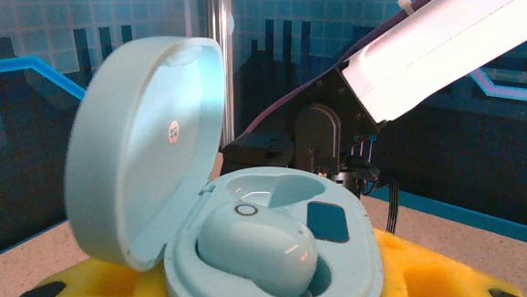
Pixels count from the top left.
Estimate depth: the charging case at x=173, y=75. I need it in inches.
3.7 in
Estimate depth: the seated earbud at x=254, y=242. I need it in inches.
2.5 in
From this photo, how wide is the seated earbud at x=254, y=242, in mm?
13 mm
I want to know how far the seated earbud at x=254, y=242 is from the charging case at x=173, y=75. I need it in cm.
5.0 cm
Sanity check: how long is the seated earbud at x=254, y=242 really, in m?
0.022 m
